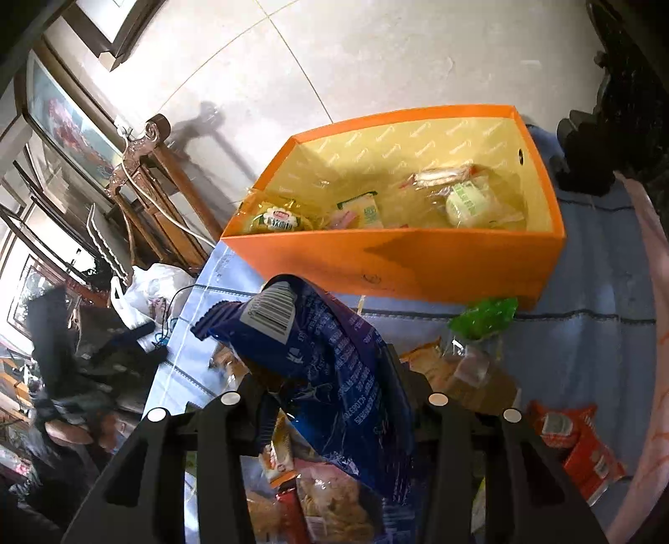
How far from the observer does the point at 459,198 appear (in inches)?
9.96

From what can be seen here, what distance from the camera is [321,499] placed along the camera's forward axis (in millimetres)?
172

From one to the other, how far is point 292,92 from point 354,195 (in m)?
0.232

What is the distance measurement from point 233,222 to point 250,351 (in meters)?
0.245

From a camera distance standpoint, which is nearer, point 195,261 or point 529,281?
point 529,281

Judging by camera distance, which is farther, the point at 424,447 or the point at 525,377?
the point at 525,377

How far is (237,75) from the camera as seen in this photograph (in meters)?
0.338

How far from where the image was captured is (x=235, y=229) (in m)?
0.289

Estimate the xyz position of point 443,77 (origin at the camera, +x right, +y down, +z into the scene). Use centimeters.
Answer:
(15.5, -30.0, 25.3)

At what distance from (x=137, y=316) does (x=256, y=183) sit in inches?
26.20

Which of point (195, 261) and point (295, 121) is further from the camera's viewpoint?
point (195, 261)

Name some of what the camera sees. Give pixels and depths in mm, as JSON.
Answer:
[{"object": "orange box", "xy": [401, 260], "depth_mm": 202}, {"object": "blue snack packet", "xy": [317, 347], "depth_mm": 97}]

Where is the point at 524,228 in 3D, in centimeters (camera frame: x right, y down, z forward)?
(20.2, -6.2, 21.7)

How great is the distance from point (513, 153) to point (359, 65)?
25.7cm

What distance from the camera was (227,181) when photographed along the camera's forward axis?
66.3 centimetres

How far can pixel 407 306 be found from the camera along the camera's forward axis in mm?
269

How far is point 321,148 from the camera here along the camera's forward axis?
36.6 cm

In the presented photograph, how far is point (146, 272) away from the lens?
71.6 centimetres
